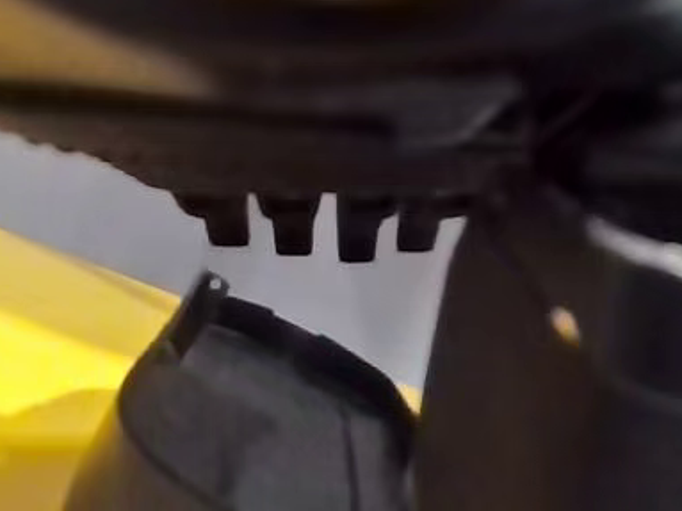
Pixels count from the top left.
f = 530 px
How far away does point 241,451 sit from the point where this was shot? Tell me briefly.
Point 241,451 is at a depth of 5.4 inches.

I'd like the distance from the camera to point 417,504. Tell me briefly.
In this image, the depth of point 417,504 is roughly 2.7 inches.

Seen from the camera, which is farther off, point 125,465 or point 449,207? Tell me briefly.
Depth comparison of point 125,465 and point 449,207: the farther is point 125,465.

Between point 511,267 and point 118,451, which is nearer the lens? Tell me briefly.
Between point 511,267 and point 118,451, the nearer to the camera turns out to be point 511,267.

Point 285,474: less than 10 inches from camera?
yep

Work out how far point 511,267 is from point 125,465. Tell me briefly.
The distance from point 511,267 to point 125,465 is 3.9 inches.

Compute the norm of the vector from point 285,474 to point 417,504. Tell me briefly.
The estimated distance from point 417,504 to point 285,474 is 3.0 inches.

